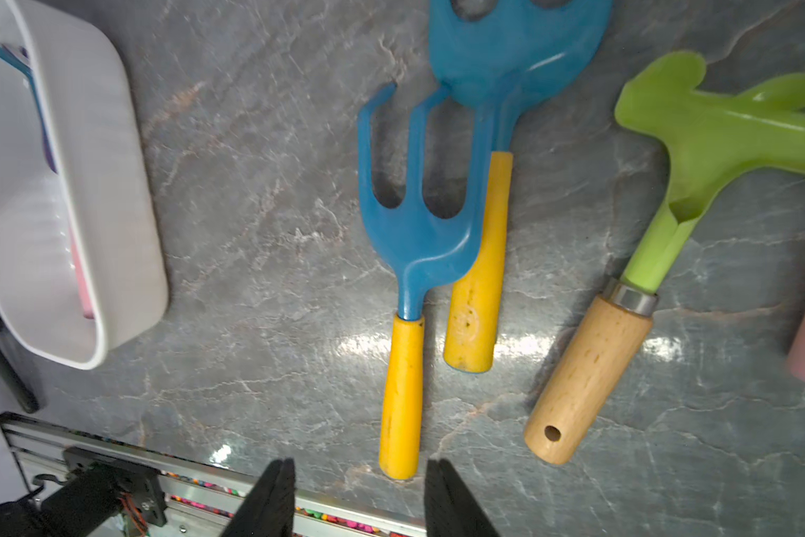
How far does the wooden handle at pixel 610,335 extend at its longest?
Answer:
0.077 m
Tell me the distance from the viewpoint to the wooden handle at pixel 610,335.
Answer:
0.152 m
